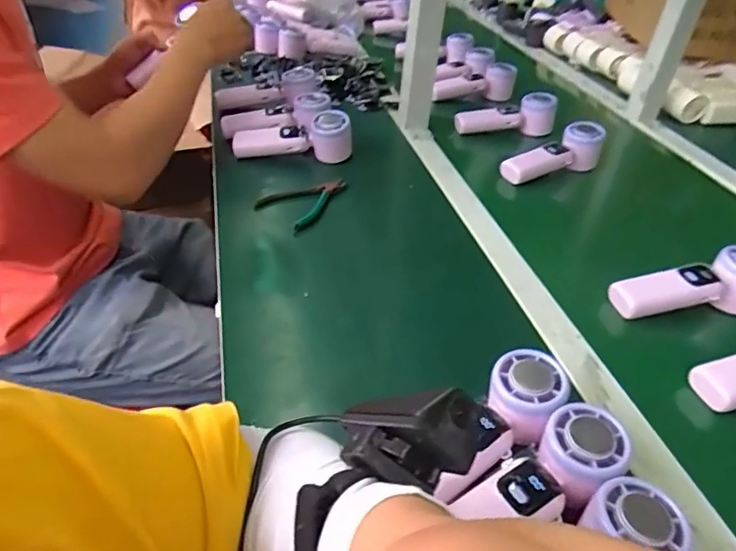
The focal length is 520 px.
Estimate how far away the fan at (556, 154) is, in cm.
78.3
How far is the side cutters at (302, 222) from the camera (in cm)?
68.4
